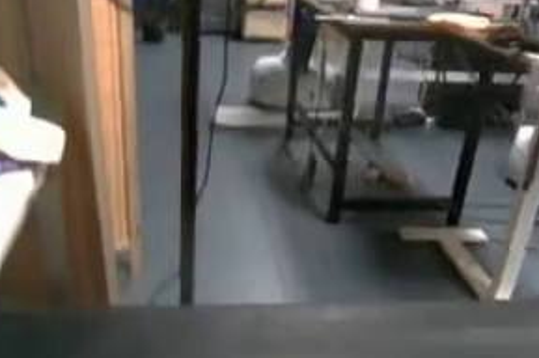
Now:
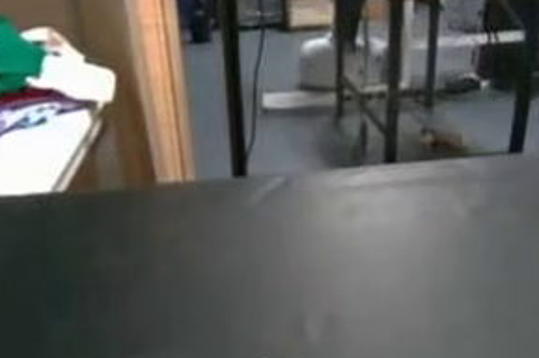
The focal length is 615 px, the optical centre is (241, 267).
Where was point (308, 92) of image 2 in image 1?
[259, 110]
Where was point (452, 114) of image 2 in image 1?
[397, 149]
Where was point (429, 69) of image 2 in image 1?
[379, 104]
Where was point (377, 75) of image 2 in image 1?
[327, 101]
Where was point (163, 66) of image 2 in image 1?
[114, 84]
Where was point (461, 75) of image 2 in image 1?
[408, 108]
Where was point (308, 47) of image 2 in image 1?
[262, 64]
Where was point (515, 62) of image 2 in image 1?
[461, 104]
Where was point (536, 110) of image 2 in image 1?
[477, 158]
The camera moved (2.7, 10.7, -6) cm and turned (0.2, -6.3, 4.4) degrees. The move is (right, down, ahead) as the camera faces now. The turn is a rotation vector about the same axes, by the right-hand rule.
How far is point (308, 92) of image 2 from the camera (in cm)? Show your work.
In image 1: (259, 110)
Lens distortion: small
Without the rotation = (259, 110) rotated by (-0.2, 6.3, -4.4) degrees = (315, 107)
Disparity in y = 107 - 92 = 15 px
Pixels from centre = 107 - 267 = -160 px
Depth = (focal length × move down - pixels from centre × move ahead) / disparity = (615 × 10.7 - (-160) × (-6)) / 15 = (6580.5 - 960) / 15 = 5620.5 / 15 = 374.7 cm
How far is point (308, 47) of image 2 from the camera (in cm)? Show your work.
In image 1: (262, 64)
Lens distortion: small
Without the rotation = (262, 64) rotated by (-0.2, 6.3, -4.4) degrees = (314, 61)
Disparity in y = 61 - 47 = 14 px
Pixels from centre = 61 - 267 = -206 px
Depth = (focal length × move down - pixels from centre × move ahead) / disparity = (615 × 10.7 - (-206) × (-6)) / 14 = (6580.5 - 1236) / 14 = 5344.5 / 14 = 381.8 cm
